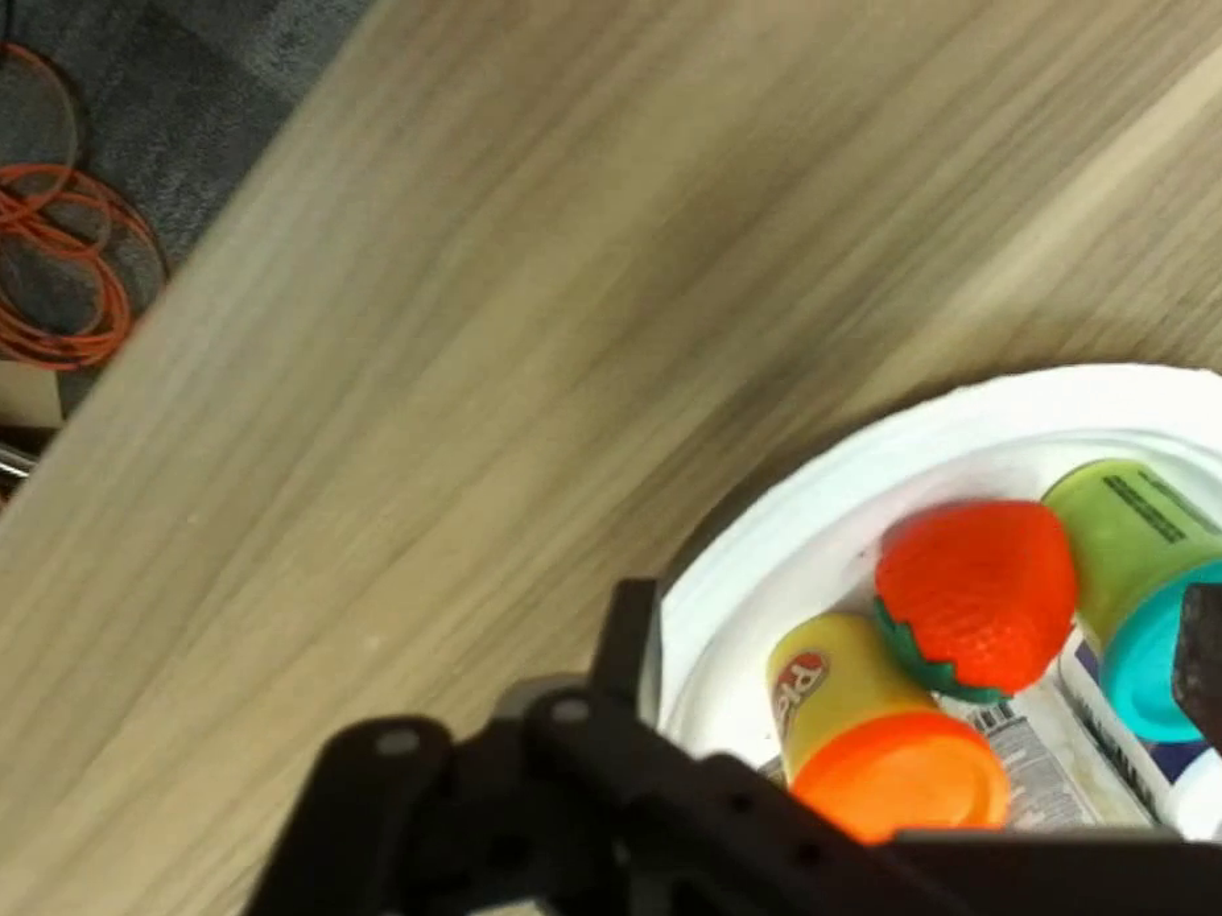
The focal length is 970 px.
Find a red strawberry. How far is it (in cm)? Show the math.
Location: (981, 582)
Opposite edges: (975, 499), (975, 701)
Size in pixels = 701 - 499 = 202 px
Actual size ≈ 4.8 cm
Distance from the camera = focal length · actual size / size in pixels = 970 · 4.8 / 202 = 23.0 cm
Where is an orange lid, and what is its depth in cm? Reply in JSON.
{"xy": [908, 778], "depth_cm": 21.3}
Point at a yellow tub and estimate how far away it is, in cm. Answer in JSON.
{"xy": [836, 688], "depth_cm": 22.6}
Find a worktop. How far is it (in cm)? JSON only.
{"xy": [393, 436], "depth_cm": 20.3}
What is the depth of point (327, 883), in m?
0.09
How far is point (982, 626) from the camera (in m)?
0.22
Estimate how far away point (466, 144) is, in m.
0.18
